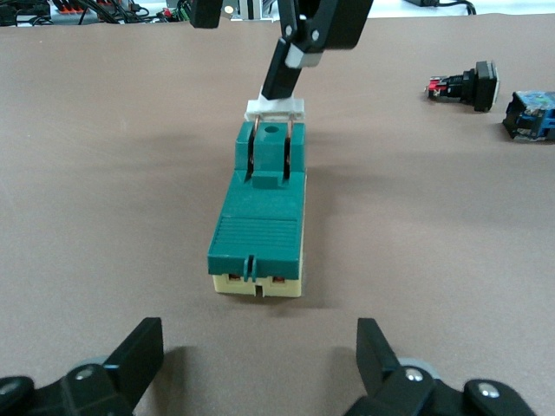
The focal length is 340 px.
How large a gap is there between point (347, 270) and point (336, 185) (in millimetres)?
79

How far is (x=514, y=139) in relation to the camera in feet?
0.939

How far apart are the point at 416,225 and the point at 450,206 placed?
0.033 meters

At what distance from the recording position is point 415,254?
191 mm

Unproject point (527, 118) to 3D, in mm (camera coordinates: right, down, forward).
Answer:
(206, -78, 277)

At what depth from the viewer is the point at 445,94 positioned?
34.6cm

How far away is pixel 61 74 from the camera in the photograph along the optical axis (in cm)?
44.2

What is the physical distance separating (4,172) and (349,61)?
1.321ft

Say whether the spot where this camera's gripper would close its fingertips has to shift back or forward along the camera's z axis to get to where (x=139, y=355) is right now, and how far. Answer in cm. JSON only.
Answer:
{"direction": "back", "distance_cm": 3.6}

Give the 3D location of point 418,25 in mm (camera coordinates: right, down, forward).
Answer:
(247, -333, 595)

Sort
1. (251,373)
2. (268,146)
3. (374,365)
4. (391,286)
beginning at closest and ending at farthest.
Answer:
(374,365) → (251,373) → (391,286) → (268,146)

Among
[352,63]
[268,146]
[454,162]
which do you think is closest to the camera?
[268,146]

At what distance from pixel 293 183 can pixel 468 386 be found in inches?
4.99

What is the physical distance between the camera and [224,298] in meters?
0.172

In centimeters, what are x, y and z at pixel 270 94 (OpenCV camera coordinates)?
(-0.7, -7.8, 22.3)

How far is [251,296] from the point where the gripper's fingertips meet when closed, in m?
0.021

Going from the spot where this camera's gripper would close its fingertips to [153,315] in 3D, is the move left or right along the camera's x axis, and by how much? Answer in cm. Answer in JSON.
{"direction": "left", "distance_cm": 5.2}

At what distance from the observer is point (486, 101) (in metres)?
0.322

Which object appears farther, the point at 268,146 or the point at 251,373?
the point at 268,146

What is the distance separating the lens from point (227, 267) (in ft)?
0.520

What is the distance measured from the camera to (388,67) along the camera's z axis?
43.3 cm

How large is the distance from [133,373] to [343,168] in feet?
0.638

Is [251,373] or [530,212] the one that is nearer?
[251,373]

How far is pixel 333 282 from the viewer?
178mm

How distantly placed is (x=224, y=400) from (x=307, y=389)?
0.034m

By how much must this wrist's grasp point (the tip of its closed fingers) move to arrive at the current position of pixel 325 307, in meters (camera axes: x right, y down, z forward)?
(0.033, -0.015, 0.002)

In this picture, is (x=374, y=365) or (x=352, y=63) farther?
(x=352, y=63)
